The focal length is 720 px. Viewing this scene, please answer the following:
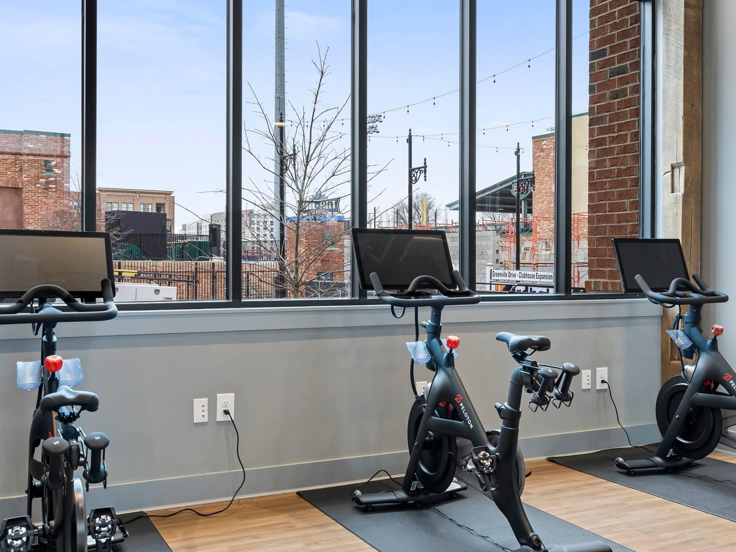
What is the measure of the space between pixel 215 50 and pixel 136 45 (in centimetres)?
35

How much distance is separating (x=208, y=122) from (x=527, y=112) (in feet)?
6.04

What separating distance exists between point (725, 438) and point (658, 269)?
35.8 inches

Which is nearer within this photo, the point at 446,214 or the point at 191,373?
the point at 191,373

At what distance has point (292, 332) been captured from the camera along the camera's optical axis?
3384mm

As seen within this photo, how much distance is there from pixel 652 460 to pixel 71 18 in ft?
11.4

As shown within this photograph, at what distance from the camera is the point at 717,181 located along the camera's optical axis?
4146 mm

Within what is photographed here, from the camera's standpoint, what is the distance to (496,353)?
3833 mm

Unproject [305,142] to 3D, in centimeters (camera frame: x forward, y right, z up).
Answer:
(359, -31, 66)

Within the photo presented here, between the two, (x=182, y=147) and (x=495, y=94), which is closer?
(x=182, y=147)

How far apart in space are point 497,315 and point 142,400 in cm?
183

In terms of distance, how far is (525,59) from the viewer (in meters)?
4.11

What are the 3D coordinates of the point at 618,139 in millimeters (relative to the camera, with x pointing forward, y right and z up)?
(4428, 1566, 851)

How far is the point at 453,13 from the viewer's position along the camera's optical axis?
3.92m

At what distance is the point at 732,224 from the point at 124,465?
136 inches

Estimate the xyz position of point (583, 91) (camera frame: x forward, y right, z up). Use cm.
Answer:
(428, 130, 111)

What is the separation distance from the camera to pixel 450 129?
392cm

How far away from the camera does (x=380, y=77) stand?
3722mm

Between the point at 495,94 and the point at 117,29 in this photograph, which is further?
the point at 495,94

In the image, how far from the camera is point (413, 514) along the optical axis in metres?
3.04

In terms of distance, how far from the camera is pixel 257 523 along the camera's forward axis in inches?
117
